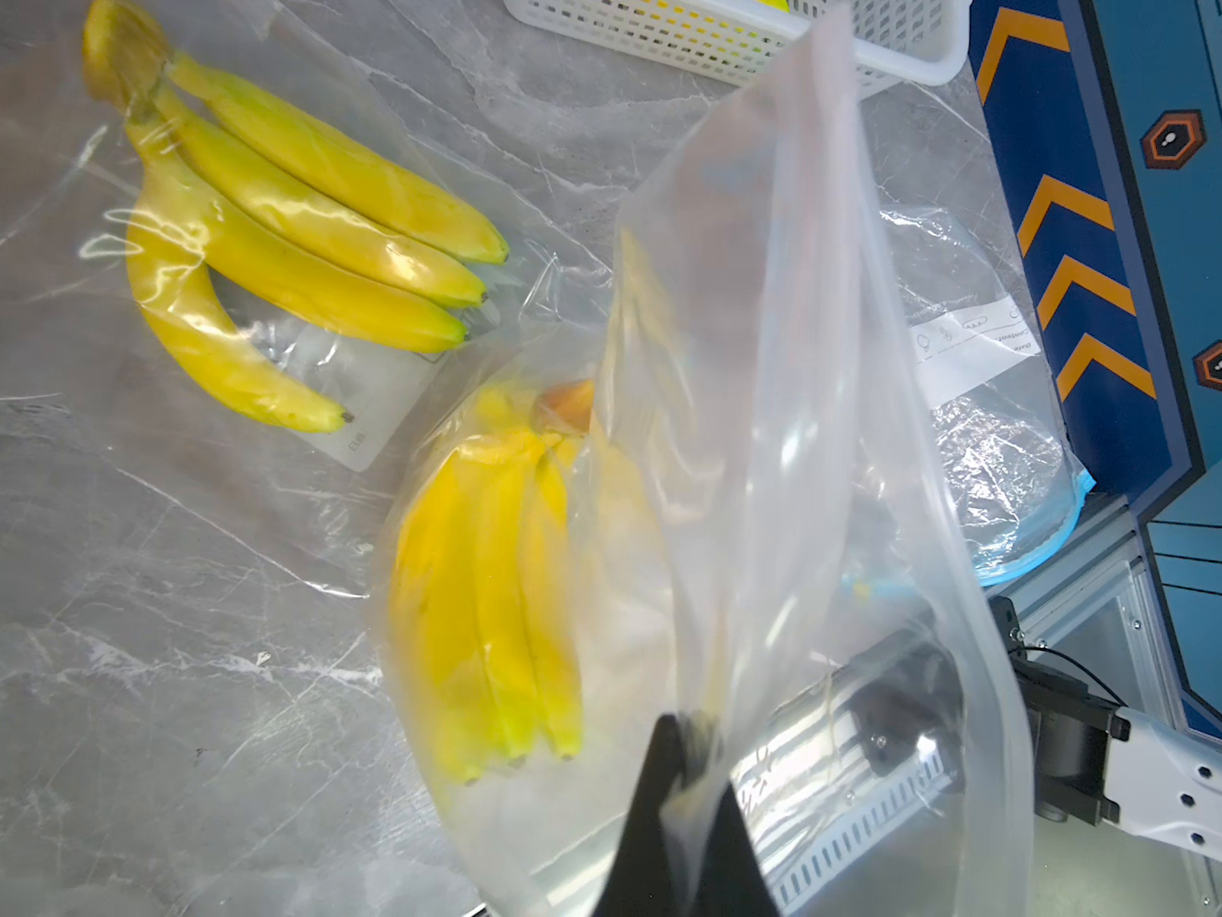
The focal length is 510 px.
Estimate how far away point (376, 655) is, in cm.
31.8
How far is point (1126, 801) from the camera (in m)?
0.31
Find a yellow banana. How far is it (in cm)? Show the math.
Pixel: (282, 202)
Opposite edges: (290, 240), (319, 192)
Size in pixels = √((319 − 290)² + (240 − 192)²) = 56 px
Physical size ≈ 3.1 cm
Distance from the camera = focal length × physical size ÷ size in pixels = 510 × 3.1 ÷ 56 = 28.2 cm
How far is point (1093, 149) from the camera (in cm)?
50.4
